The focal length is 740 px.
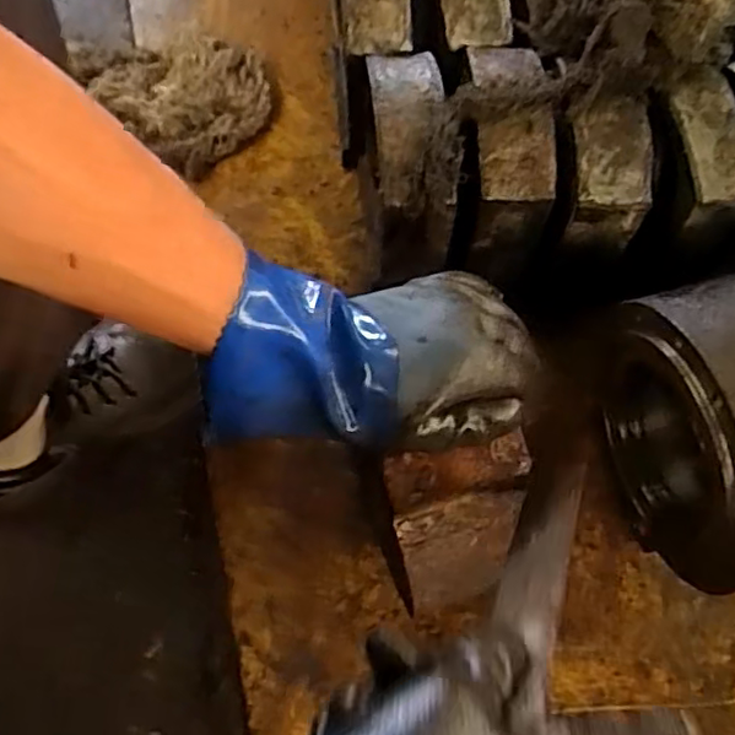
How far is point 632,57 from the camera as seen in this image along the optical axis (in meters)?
0.55

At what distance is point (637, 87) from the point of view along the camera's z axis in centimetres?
57.1

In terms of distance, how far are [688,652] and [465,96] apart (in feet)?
1.59

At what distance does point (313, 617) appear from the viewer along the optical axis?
0.62 meters

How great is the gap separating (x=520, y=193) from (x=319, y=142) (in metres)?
0.30

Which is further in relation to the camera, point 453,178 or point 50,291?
point 453,178

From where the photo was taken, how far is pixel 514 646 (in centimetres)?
30.6

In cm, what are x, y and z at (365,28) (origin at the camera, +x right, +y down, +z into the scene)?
(-0.2, -29.3, 63.6)

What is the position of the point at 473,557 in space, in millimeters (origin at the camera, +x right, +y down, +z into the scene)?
(67, 120, 471)

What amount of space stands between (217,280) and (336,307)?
0.255ft

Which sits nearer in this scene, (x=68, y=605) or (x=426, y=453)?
(x=426, y=453)

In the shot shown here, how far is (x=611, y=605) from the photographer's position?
61.7 centimetres

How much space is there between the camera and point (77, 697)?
24.21 inches

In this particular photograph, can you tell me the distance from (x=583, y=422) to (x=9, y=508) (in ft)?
1.69

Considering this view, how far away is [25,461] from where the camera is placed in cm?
59.5

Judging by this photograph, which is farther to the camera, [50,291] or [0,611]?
[0,611]

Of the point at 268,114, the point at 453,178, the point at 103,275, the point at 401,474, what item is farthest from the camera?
the point at 268,114

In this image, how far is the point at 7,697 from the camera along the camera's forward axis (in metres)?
0.61

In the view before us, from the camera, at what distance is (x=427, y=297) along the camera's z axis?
0.43 meters

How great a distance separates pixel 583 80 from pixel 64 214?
43.4 centimetres

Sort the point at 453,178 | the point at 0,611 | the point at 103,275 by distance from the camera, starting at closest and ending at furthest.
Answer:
the point at 103,275, the point at 453,178, the point at 0,611

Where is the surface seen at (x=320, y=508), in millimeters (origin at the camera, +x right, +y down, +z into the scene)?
(-41, 124, 655)

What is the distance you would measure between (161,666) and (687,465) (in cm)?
45.9
